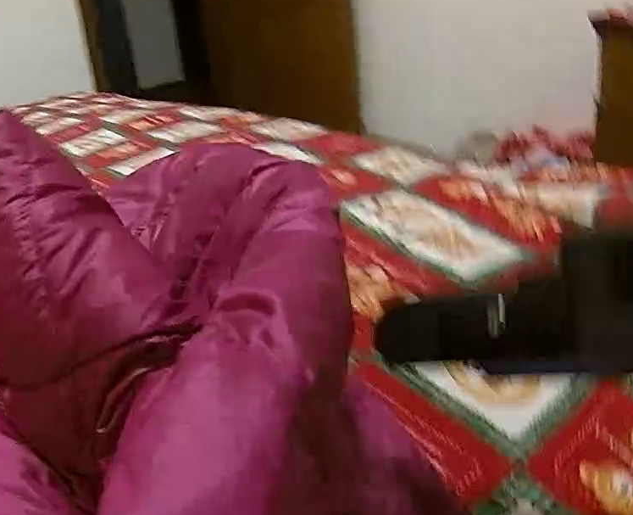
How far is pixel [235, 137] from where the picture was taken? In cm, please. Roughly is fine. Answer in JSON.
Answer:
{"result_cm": 63}
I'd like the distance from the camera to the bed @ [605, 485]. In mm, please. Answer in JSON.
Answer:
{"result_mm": 192}
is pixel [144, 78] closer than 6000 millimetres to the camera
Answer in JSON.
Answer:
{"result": true}
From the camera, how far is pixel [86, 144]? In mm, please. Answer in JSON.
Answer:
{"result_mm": 670}
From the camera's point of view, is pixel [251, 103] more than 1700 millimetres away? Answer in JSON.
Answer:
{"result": true}
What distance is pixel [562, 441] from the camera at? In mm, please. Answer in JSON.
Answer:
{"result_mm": 214}
